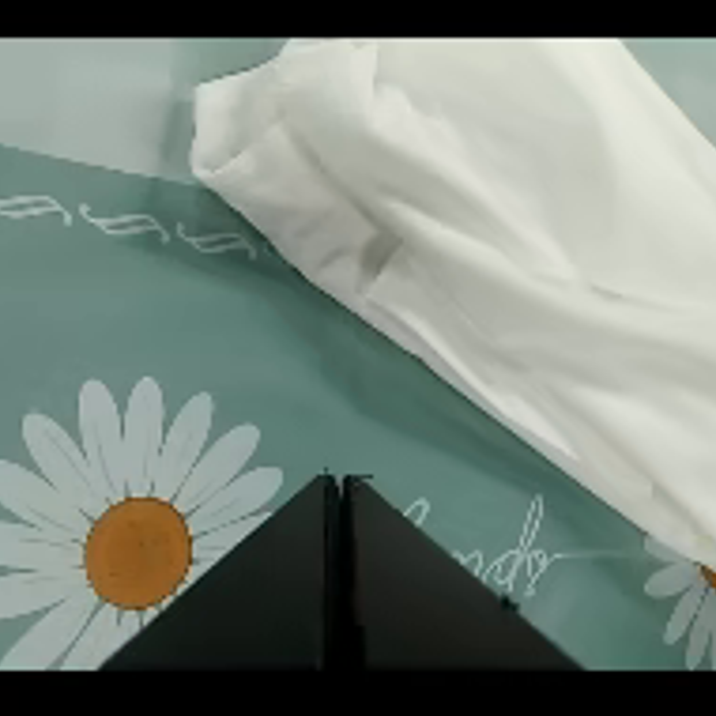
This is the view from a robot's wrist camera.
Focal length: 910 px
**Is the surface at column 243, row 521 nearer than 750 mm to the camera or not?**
yes

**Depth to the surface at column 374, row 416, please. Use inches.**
Somewhere near 14.3 in.

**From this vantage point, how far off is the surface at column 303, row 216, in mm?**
Roughly 353 mm from the viewpoint.

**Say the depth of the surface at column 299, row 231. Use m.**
Looks like 0.352 m.

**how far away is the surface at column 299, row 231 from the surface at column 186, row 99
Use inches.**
2.5 in or so.

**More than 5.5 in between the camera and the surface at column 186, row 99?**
yes

